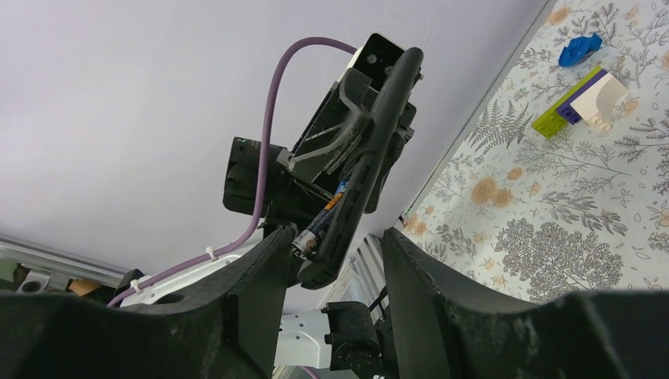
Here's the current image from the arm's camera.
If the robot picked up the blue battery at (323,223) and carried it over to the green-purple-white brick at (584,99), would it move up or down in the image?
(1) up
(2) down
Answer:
1
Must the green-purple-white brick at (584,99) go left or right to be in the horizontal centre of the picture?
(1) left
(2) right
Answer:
1
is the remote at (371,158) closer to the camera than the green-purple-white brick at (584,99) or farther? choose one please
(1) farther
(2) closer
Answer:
2
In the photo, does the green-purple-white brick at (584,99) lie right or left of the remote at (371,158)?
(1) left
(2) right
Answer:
2
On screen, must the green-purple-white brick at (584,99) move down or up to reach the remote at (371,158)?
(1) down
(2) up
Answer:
1
